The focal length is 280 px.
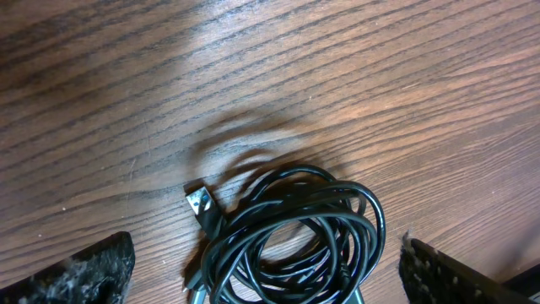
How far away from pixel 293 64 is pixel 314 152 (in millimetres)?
56

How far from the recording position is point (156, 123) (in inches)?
5.06

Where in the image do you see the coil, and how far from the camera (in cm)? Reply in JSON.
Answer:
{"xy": [294, 241], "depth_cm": 20.2}

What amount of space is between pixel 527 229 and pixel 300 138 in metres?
0.366

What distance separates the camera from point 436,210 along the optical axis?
247mm

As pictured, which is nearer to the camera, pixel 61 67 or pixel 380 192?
pixel 61 67

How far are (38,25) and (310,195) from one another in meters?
0.127

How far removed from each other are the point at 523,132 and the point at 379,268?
17.4 cm

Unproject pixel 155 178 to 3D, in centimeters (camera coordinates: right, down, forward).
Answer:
(-6.0, 1.3, 14.2)

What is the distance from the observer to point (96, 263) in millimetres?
75

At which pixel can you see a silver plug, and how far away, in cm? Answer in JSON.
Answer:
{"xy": [198, 200], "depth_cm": 14.8}

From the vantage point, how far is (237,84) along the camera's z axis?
13.2cm

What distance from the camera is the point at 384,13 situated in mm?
140

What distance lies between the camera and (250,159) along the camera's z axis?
15.5 cm

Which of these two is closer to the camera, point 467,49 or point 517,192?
point 467,49

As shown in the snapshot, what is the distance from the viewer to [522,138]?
23.7 cm

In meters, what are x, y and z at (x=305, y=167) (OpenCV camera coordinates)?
(0.020, 0.009, 0.160)

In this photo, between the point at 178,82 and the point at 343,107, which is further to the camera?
the point at 343,107

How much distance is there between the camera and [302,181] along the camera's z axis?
17.6 cm
